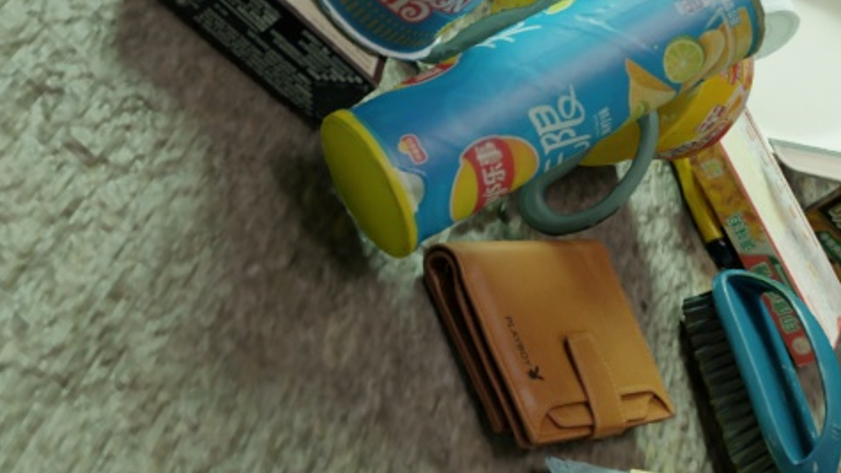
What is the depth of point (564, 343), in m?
0.778
